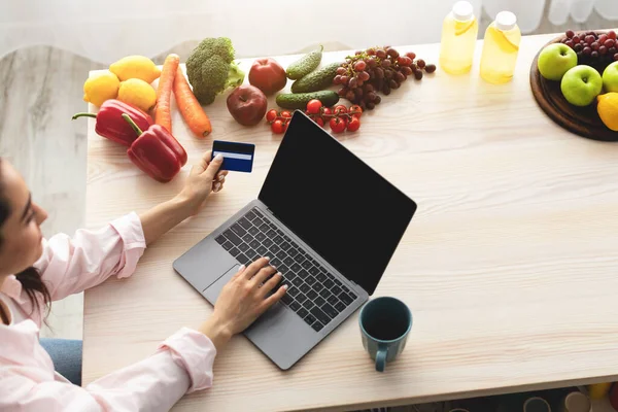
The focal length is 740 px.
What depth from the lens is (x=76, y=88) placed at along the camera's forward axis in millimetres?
2580

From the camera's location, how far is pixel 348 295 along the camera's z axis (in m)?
1.26

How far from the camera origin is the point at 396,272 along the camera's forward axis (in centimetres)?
129

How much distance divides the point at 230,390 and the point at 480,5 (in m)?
1.69

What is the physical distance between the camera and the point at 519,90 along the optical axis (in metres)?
1.58

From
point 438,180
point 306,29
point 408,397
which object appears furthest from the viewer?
point 306,29

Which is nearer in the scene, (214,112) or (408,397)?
(408,397)

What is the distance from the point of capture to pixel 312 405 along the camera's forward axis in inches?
44.7

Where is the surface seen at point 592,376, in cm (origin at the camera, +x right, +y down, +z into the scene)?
(44, 27, 116)

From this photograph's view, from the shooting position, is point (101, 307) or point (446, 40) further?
point (446, 40)

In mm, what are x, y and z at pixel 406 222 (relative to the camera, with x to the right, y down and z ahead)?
(152, 27, 1157)

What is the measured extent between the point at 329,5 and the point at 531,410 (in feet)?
4.75

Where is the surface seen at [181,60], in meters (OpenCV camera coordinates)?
(-0.44, -0.50, 2.55)

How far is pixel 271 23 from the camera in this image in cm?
239

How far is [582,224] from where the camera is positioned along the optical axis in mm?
1353

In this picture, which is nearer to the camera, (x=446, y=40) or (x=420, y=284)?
(x=420, y=284)

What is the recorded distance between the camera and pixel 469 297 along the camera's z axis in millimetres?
1256

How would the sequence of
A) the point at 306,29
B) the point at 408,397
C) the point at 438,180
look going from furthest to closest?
the point at 306,29 → the point at 438,180 → the point at 408,397

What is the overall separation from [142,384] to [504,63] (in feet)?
3.22

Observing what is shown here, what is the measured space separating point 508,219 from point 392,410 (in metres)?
0.50

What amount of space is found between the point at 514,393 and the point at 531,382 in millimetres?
329

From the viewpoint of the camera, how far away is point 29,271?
120 centimetres

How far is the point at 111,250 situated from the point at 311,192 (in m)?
0.36
